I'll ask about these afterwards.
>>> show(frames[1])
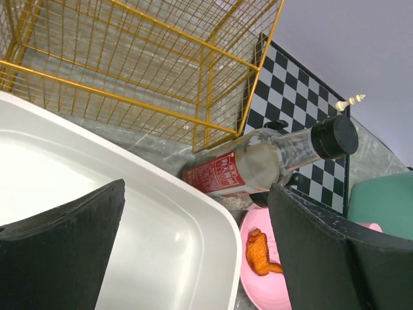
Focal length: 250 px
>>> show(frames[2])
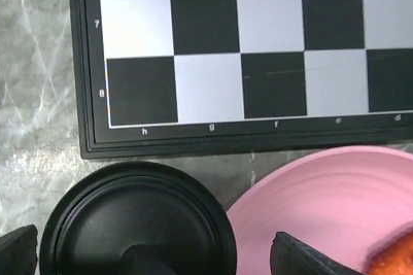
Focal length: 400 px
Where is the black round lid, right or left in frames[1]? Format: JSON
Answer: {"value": "right"}
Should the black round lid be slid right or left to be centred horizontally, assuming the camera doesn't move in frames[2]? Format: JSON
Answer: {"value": "right"}
